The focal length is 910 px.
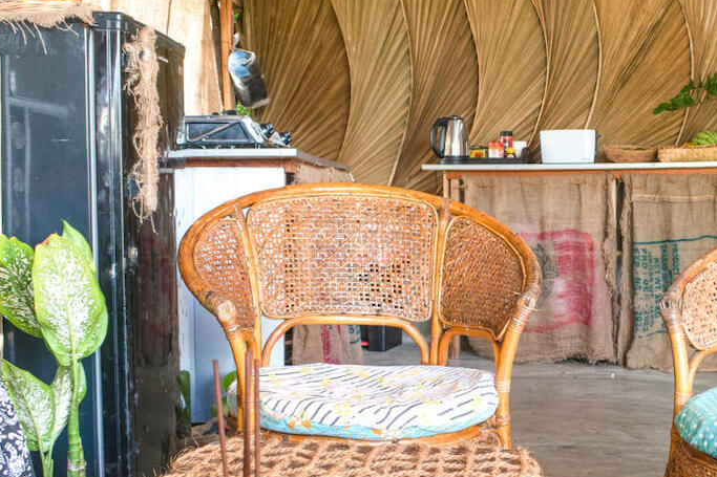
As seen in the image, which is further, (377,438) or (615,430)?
(615,430)

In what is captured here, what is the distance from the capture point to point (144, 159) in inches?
107

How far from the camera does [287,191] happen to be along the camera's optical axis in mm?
2261

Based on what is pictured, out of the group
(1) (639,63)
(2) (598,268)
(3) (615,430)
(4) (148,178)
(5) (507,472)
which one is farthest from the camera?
(1) (639,63)

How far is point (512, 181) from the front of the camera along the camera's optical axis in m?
4.75

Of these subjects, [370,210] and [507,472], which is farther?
[370,210]

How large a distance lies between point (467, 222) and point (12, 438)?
1.08m

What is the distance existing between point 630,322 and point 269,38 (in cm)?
341

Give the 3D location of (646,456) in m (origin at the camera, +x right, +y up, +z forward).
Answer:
(1.01, -0.76, 3.11)

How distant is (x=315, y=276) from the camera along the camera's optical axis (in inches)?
89.4

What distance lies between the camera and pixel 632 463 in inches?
120

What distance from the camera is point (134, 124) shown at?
2661 millimetres

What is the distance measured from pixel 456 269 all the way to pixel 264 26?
4.76 metres

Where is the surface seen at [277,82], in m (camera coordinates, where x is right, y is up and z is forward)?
(-0.56, 1.12, 6.61)

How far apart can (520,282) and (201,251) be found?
28.6 inches

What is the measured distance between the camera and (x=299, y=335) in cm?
363

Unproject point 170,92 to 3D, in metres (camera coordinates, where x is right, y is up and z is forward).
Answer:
(-0.60, 0.47, 3.02)

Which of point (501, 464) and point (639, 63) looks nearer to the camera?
point (501, 464)

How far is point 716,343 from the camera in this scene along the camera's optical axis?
71.8 inches

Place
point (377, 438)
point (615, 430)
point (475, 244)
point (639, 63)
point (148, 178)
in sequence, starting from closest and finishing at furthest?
point (377, 438) < point (475, 244) < point (148, 178) < point (615, 430) < point (639, 63)

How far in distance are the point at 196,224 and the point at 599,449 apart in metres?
1.83

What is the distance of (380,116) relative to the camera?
6387 mm

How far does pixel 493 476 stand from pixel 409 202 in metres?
1.01
